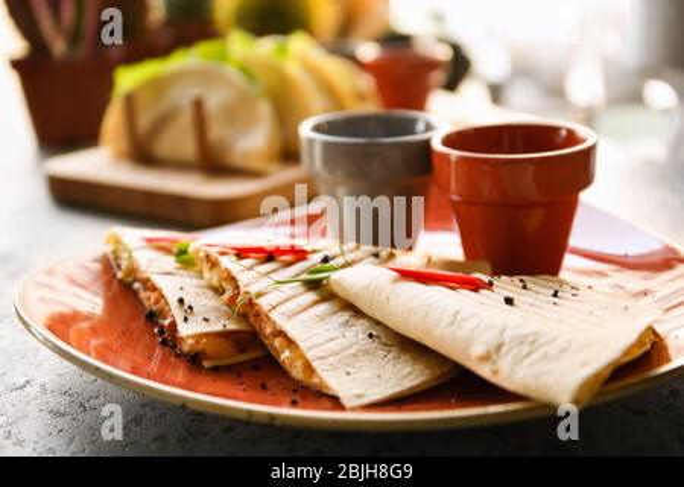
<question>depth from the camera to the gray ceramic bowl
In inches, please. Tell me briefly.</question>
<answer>26.0 in.</answer>
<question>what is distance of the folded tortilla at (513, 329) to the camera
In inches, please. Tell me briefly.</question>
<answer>Looks like 19.5 in.</answer>
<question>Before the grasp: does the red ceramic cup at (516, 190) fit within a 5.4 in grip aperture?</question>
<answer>Yes.</answer>
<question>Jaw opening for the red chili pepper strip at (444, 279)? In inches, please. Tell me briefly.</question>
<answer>I'd put it at 0.2 in.</answer>
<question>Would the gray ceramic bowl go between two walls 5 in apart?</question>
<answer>Yes.</answer>
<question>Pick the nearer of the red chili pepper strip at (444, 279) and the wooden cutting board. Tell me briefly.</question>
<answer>Closer: the red chili pepper strip</answer>
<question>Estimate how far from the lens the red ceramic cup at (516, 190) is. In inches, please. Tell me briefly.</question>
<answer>About 23.2 in.</answer>
